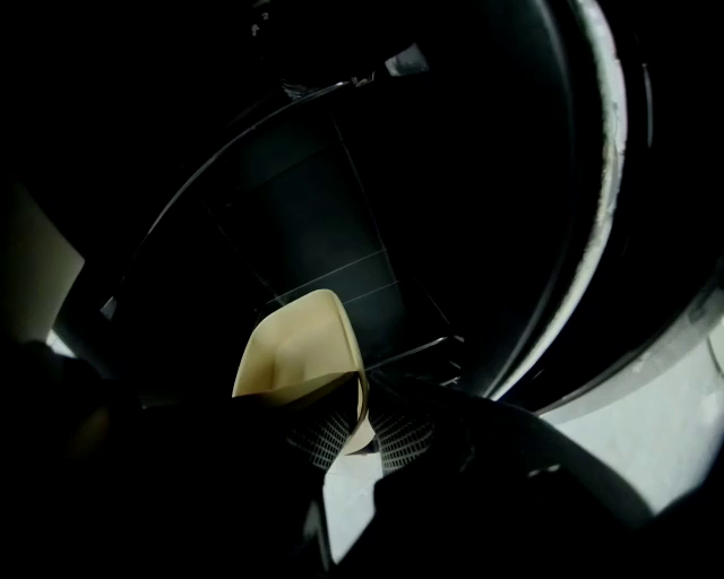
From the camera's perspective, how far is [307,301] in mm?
186

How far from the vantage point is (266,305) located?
0.361 meters

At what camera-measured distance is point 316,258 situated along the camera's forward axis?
0.351 m

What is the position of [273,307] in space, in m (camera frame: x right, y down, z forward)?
(-0.215, 0.045, 0.379)

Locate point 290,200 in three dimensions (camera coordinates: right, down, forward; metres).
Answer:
(-0.133, -0.158, 0.277)

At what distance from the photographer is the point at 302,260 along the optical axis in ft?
1.146

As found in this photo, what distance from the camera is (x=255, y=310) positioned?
33.1cm

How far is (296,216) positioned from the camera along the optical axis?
296 millimetres

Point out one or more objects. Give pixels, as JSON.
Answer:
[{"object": "container", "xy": [300, 351]}, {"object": "wire shelf", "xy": [338, 271]}]

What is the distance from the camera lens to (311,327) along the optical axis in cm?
19.0

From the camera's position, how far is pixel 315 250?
13.40 inches
